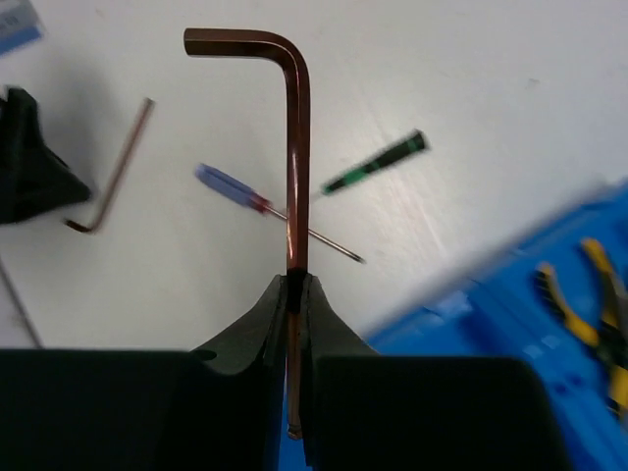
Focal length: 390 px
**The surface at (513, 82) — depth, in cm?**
I'd say 32.9cm.

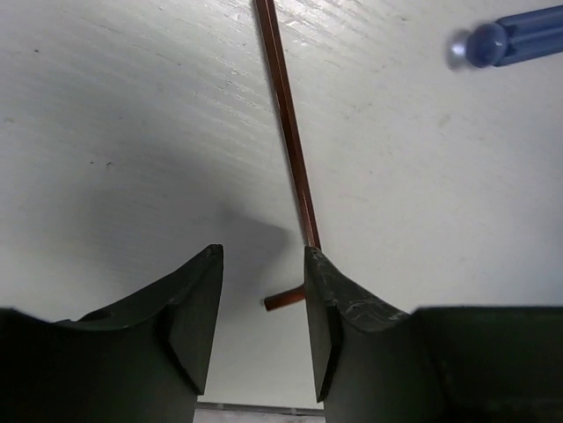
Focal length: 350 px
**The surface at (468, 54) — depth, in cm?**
I'd say 13.8cm.

